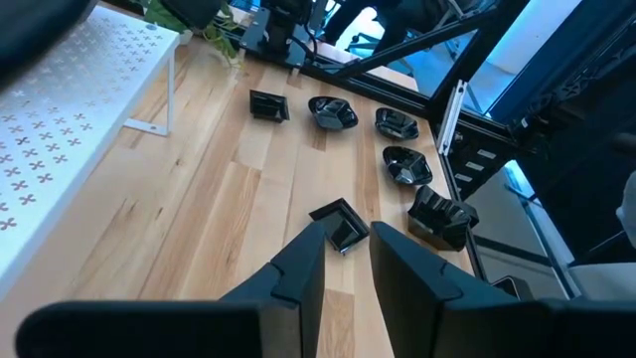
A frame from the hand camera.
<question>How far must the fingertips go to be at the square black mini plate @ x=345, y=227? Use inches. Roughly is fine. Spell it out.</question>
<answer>twelve inches</answer>
